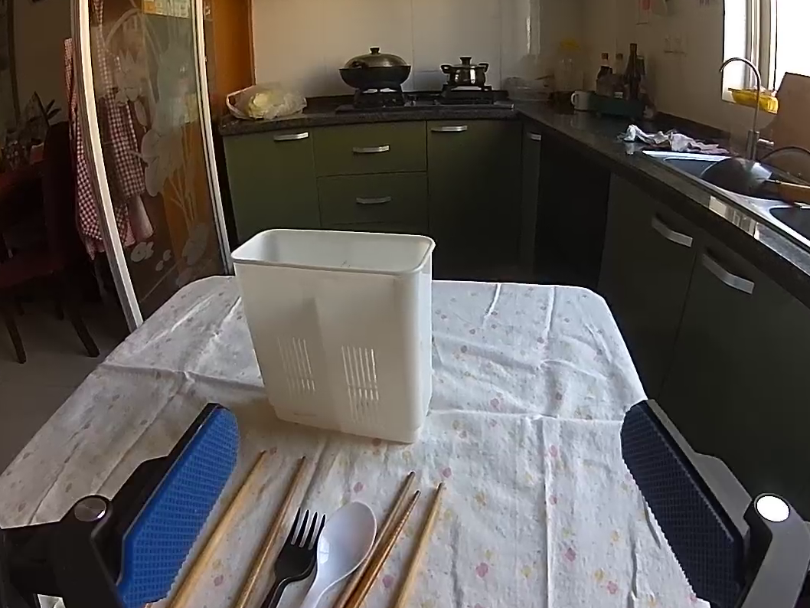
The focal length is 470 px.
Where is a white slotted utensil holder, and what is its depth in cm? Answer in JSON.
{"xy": [341, 333], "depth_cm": 32.7}
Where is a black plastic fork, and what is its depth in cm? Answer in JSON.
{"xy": [270, 599], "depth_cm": 23.3}
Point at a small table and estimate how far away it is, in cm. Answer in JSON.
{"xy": [527, 356], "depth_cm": 47.3}
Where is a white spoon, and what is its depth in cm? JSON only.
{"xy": [318, 599], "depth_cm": 23.9}
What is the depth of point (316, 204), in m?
1.997
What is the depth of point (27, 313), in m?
1.967
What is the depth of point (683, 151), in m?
1.062
